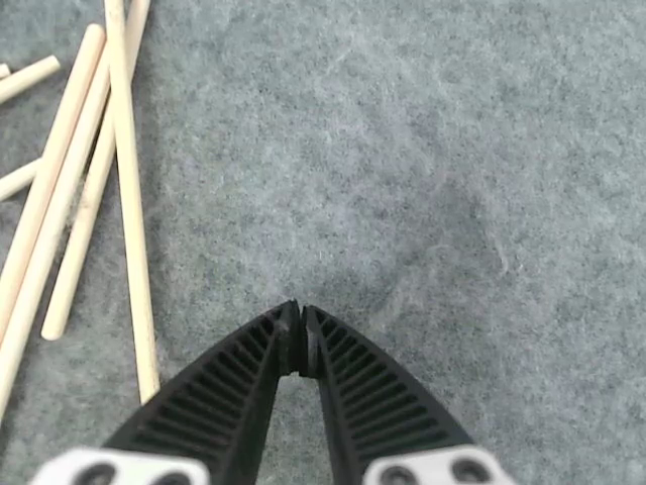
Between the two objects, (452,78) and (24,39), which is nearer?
(24,39)

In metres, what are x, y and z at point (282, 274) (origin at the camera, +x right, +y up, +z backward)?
(-0.013, -0.013, -0.163)

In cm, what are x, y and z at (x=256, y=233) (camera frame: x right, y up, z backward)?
(-2.2, 0.1, -16.3)

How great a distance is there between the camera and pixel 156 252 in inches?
6.01

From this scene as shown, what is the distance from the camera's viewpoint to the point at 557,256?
194mm

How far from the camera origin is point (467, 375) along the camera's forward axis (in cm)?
17.5

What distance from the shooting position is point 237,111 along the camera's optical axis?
0.17 meters

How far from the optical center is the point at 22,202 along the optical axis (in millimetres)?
143

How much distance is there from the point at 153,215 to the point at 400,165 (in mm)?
95

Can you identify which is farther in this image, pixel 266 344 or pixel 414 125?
pixel 414 125

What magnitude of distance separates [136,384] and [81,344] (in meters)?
0.02

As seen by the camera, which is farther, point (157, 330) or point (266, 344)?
point (157, 330)

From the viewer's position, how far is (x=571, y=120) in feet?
0.68

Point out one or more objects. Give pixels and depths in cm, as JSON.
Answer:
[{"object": "loose chopsticks", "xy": [125, 182], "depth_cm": 14.6}]

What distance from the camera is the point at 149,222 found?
15.4cm

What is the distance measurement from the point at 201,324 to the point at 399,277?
74 mm

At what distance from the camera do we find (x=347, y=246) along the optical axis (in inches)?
6.76

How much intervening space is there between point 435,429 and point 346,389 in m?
0.02
